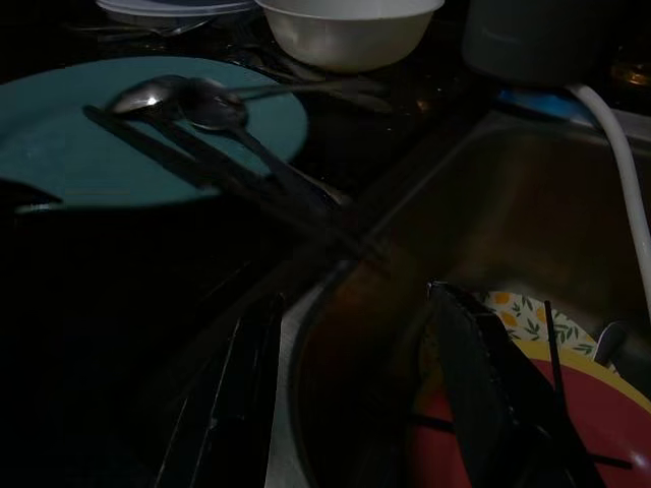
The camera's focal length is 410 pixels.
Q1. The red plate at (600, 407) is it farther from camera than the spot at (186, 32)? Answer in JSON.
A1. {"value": false}

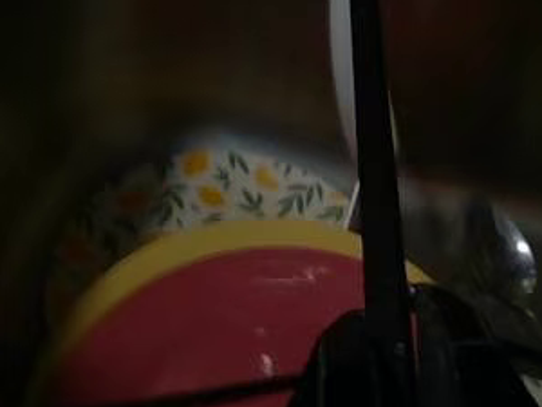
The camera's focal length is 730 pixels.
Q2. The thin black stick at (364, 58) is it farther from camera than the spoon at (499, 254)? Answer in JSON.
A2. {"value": false}

